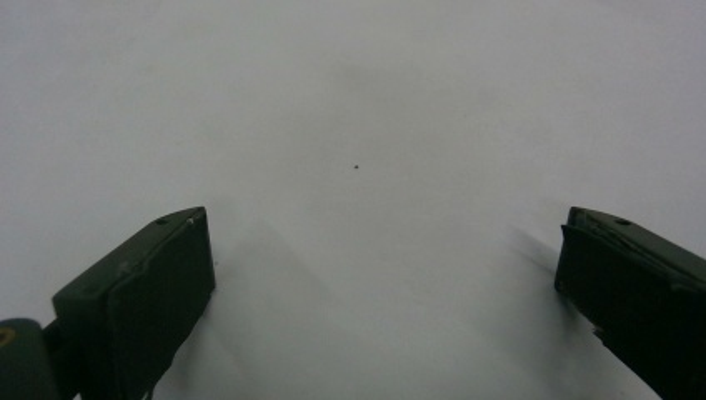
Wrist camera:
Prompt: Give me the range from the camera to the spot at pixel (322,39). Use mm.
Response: 138 mm

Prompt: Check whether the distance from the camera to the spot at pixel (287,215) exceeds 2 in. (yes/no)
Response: Yes

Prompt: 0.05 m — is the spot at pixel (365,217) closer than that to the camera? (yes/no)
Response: No

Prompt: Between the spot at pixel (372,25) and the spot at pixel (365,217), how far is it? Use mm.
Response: 82 mm

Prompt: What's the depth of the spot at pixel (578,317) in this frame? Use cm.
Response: 8.7 cm

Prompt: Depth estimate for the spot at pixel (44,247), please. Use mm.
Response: 102 mm

